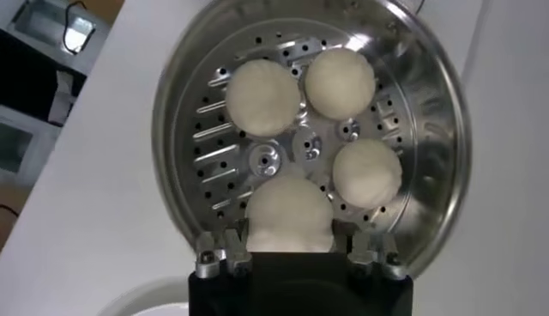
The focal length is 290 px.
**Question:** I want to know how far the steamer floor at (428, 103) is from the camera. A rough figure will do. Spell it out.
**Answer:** thirty-two centimetres

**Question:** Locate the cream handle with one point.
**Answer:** no cream handle visible

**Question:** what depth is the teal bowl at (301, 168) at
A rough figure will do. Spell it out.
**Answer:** no teal bowl in view

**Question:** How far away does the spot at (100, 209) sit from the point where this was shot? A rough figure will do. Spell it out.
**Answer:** forty centimetres

